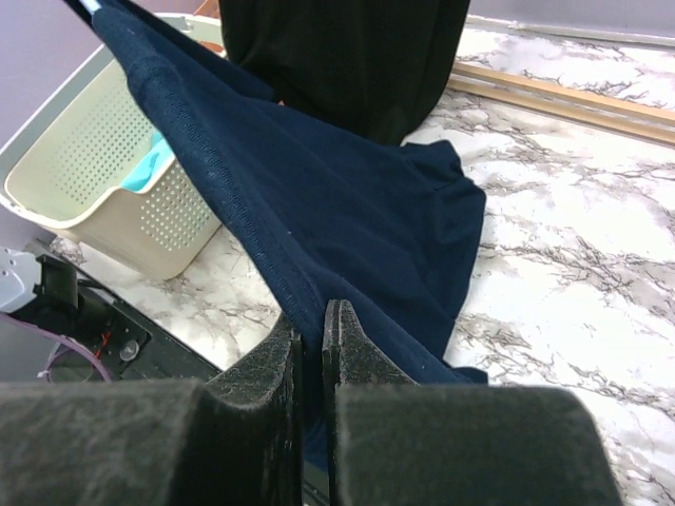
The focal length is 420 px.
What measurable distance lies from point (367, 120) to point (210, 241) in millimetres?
311

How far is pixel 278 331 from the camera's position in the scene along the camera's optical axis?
10.9 cm

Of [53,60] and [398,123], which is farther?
[53,60]

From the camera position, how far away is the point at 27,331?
2.242 ft

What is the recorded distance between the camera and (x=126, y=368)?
0.60 m

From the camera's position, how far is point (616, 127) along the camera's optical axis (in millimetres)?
556

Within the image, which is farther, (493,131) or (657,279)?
(493,131)

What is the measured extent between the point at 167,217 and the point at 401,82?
1.219ft

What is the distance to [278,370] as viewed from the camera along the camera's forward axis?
0.08m

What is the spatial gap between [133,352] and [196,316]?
106 millimetres

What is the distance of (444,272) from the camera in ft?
1.64

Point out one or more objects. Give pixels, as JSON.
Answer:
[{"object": "cloth", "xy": [338, 201]}]

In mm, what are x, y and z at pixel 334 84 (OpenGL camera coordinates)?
(-6, 222, -541)

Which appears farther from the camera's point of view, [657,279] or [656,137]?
[656,137]

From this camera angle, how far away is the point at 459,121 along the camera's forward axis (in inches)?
25.40

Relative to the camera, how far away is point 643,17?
0.62 m

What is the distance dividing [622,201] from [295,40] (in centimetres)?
44.6

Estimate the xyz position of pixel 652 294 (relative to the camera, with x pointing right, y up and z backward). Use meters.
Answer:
(0.350, -0.044, -0.458)
